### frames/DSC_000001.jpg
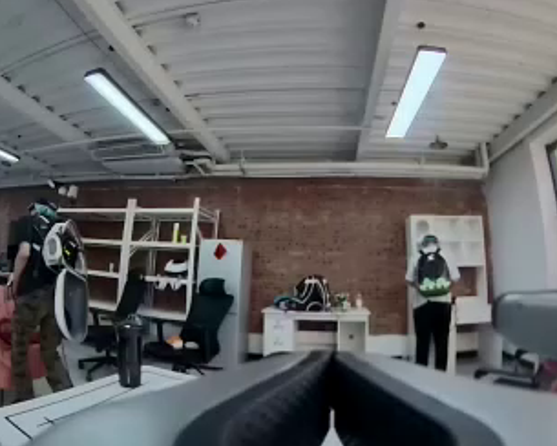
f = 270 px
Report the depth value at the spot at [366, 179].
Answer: 3.61 m
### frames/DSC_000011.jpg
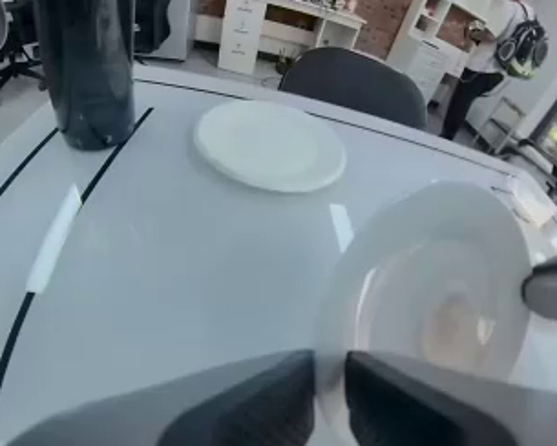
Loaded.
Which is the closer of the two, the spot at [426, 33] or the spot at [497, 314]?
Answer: The spot at [497, 314]
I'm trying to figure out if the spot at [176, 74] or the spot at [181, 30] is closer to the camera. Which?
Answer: The spot at [176, 74]
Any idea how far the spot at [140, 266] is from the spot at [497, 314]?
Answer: 0.22 m
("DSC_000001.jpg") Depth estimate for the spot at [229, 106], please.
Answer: 2.83 m
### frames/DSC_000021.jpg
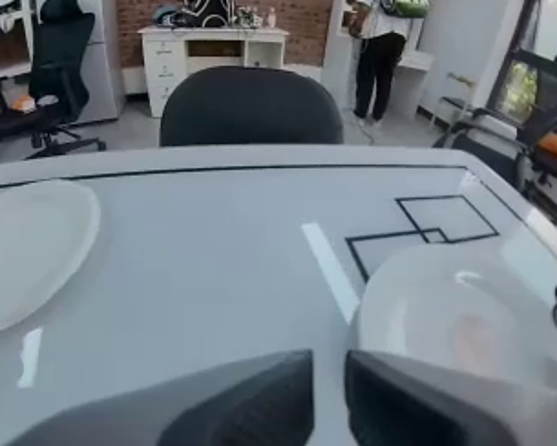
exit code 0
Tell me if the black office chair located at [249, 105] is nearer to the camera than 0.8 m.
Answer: Yes
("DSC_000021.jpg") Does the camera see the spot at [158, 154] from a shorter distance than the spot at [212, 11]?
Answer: Yes
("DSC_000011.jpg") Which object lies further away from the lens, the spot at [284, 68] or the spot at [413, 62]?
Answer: The spot at [284, 68]
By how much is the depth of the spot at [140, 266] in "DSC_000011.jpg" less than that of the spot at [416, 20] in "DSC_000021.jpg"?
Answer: 2.16 m
